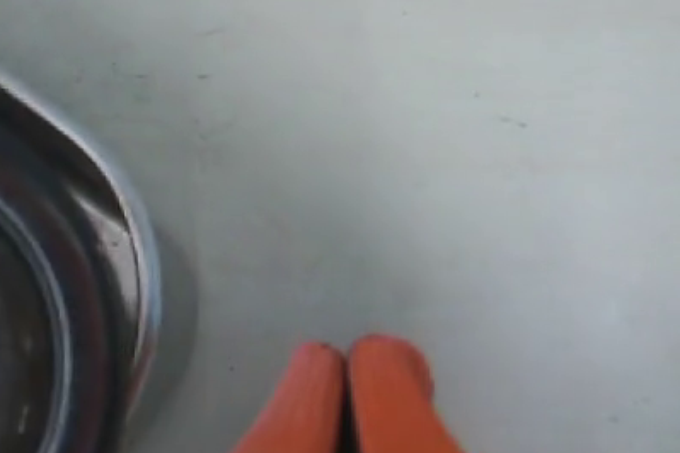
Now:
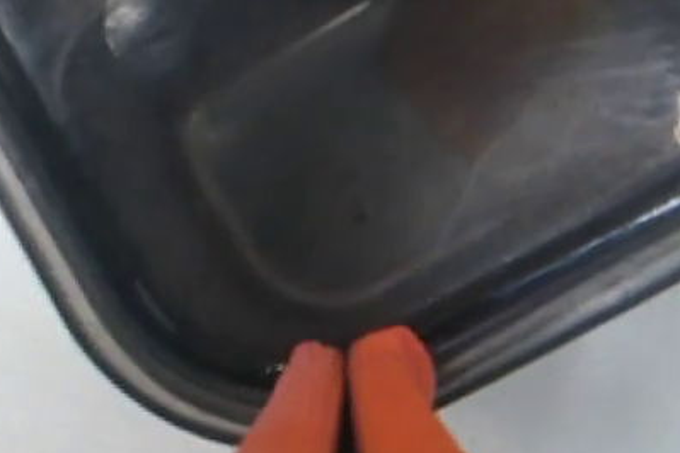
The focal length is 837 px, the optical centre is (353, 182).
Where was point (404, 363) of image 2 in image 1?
moved
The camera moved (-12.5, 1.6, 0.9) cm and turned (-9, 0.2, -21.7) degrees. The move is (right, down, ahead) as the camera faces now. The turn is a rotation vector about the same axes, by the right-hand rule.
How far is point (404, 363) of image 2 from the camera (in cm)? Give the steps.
Match in image 1: it moved, so can't triangulate
Depth ≈ 10.9 cm
